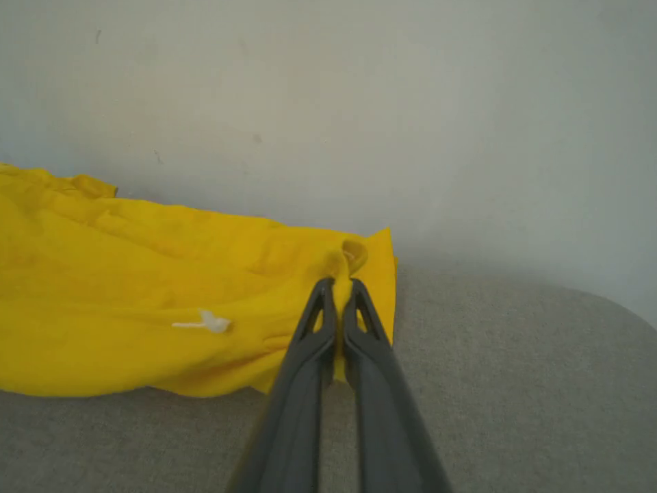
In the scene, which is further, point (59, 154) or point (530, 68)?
point (59, 154)

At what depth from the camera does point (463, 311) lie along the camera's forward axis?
24.9 centimetres

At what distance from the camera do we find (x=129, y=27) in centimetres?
33.1

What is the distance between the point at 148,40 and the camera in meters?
0.34

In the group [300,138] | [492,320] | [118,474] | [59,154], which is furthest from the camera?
[59,154]

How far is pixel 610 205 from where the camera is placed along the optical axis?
0.33m

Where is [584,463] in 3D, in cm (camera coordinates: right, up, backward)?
(14.0, -11.8, -16.5)

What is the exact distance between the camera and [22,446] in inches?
6.05

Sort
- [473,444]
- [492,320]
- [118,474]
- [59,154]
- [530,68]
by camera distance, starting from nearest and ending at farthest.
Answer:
1. [118,474]
2. [473,444]
3. [492,320]
4. [530,68]
5. [59,154]

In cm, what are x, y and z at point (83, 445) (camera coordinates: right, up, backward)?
(-11.8, -9.5, -15.6)

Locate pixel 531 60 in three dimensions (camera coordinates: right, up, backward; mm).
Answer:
(168, 154, -280)

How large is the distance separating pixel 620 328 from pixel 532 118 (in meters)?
0.19

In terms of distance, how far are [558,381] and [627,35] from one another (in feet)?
0.89

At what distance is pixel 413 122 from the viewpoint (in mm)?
328

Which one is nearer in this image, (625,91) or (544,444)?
(544,444)

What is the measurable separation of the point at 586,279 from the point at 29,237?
516 millimetres

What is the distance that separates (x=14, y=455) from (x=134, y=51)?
0.35 m

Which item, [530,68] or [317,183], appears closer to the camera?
[530,68]

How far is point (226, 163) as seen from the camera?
395 mm

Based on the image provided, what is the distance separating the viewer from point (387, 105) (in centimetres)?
32.5

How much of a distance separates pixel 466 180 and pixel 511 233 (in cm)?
8.5

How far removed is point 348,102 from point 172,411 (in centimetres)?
29.0

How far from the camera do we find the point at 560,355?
0.727ft
